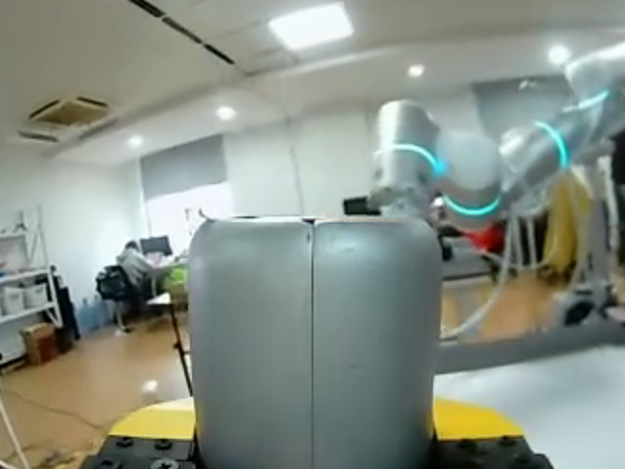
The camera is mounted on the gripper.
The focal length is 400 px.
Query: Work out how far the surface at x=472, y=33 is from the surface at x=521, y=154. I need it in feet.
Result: approx 11.7 ft
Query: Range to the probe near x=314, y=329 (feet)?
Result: 0.2 ft.
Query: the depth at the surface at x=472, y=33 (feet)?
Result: I'd say 11.2 ft.
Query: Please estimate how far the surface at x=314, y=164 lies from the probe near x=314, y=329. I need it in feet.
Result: About 16.7 ft apart.
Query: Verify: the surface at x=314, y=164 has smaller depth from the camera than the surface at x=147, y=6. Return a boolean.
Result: False
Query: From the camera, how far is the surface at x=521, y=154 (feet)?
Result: About 2.0 ft from the camera.
